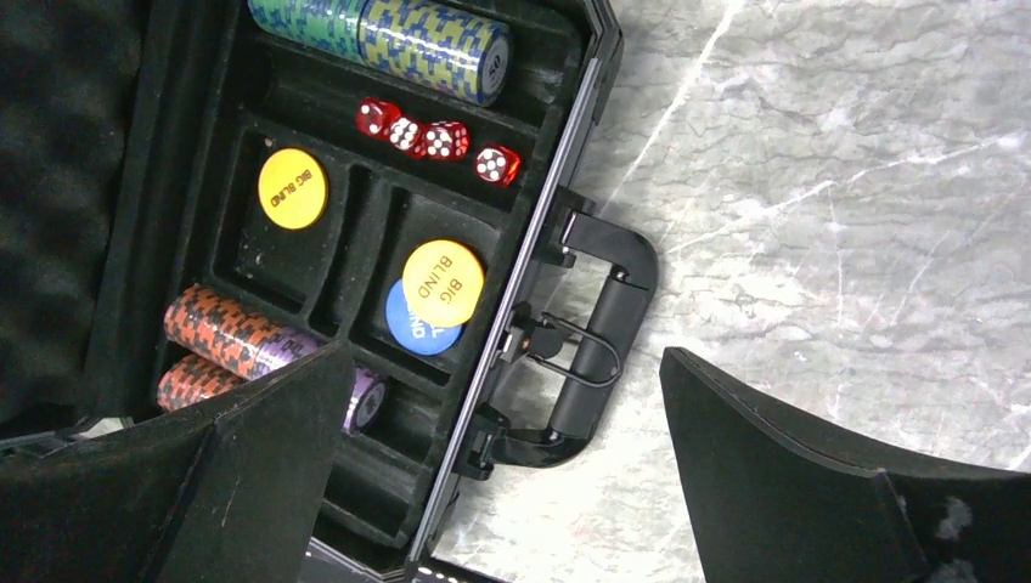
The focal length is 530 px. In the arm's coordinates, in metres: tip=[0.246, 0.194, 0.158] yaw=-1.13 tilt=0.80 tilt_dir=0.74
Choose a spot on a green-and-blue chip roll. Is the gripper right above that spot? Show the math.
Green-and-blue chip roll: at (388, 30)
Where the gripper would land: (594, 295)
Offset right in the picture ≈ -0.093 m
Offset up in the picture ≈ 0.131 m
Picture right, in the arm's axes = (cos(yaw), sin(yaw)) = (cos(-1.13), sin(-1.13)) = (0.427, -0.904)
Picture up, in the arm's axes = (-sin(yaw), cos(yaw)) = (0.904, 0.427)
Move = offset right · picture right + offset up · picture up = -0.093 · (0.427, -0.904) + 0.131 · (0.904, 0.427) = (0.079, 0.140) m
Target = tip + move = (0.246, 0.194) + (0.079, 0.140) = (0.325, 0.334) m
Distance to move = √(0.079² + 0.140²) = 0.161 m
Lined up (within 0.02 m)? 0.161 ≥ 0.02, so no
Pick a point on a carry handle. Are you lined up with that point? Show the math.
Carry handle: at (602, 352)
Where the gripper would land: (594, 295)
Offset right in the picture ≈ 0.007 m
Offset up in the picture ≈ -0.027 m
Picture right, in the arm's axes = (cos(yaw), sin(yaw)) = (cos(-1.13), sin(-1.13)) = (0.427, -0.904)
Picture up, in the arm's axes = (-sin(yaw), cos(yaw)) = (0.904, 0.427)
Move = offset right · picture right + offset up · picture up = 0.007 · (0.427, -0.904) + (-0.027) · (0.904, 0.427) = (-0.021, -0.018) m
Target = tip + move = (0.246, 0.194) + (-0.021, -0.018) = (0.225, 0.176) m
Distance to move = √((-0.021)² + (-0.018)²) = 0.028 m
Lined up (within 0.02 m)? 0.028 ≥ 0.02, so no
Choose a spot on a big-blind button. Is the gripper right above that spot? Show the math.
Big-blind button: at (441, 283)
Where the gripper would land: (594, 295)
Offset right in the picture ≈ -0.082 m
Offset up in the picture ≈ 0.006 m
Picture right, in the arm's axes = (cos(yaw), sin(yaw)) = (cos(-1.13), sin(-1.13)) = (0.427, -0.904)
Picture up, in the arm's axes = (-sin(yaw), cos(yaw)) = (0.904, 0.427)
Move = offset right · picture right + offset up · picture up = -0.082 · (0.427, -0.904) + 0.006 · (0.904, 0.427) = (-0.030, 0.077) m
Target = tip + move = (0.246, 0.194) + (-0.030, 0.077) = (0.216, 0.271) m
Distance to move = √((-0.030)² + 0.077²) = 0.083 m
Lined up (within 0.02 m)? 0.083 ≥ 0.02, so no
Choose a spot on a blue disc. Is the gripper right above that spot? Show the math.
Blue disc: at (409, 323)
Where the gripper would land: (594, 295)
Offset right in the picture ≈ -0.105 m
Offset up in the picture ≈ -0.018 m
Picture right, in the arm's axes = (cos(yaw), sin(yaw)) = (cos(-1.13), sin(-1.13)) = (0.427, -0.904)
Picture up, in the arm's axes = (-sin(yaw), cos(yaw)) = (0.904, 0.427)
Move = offset right · picture right + offset up · picture up = -0.105 · (0.427, -0.904) + (-0.018) · (0.904, 0.427) = (-0.061, 0.087) m
Target = tip + move = (0.246, 0.194) + (-0.061, 0.087) = (0.185, 0.281) m
Distance to move = √((-0.061)² + 0.087²) = 0.106 m
Lined up (within 0.02 m)? 0.106 ≥ 0.02, so no
